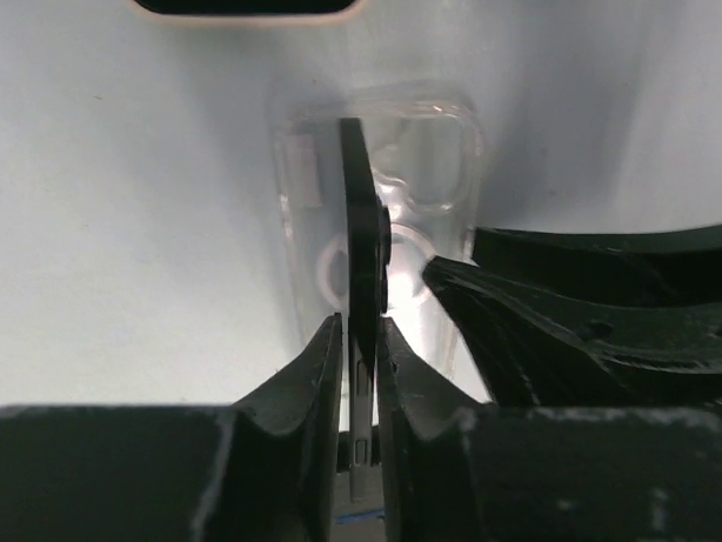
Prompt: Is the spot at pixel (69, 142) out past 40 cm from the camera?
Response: no

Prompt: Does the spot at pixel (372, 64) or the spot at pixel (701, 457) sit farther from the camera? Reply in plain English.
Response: Comparing how far the spot at pixel (372, 64) and the spot at pixel (701, 457) are from the camera, the farther is the spot at pixel (372, 64).

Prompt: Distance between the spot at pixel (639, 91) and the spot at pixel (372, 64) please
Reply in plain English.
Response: Measured in 3D, the distance from the spot at pixel (639, 91) to the spot at pixel (372, 64) is 10.1 cm.

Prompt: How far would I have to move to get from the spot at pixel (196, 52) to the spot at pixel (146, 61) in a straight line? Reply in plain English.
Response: distance from the spot at pixel (196, 52) to the spot at pixel (146, 61) is roughly 1.7 cm

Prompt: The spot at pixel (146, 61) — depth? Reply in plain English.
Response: Relative to the camera, the spot at pixel (146, 61) sits at a depth of 15.0 cm.

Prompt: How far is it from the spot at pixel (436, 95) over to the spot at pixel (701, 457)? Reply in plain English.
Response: The estimated distance from the spot at pixel (701, 457) to the spot at pixel (436, 95) is 15.3 cm.

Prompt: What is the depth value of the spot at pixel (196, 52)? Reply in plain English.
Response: Measured from the camera, the spot at pixel (196, 52) is 15.0 cm away.

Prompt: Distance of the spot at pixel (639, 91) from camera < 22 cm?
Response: yes

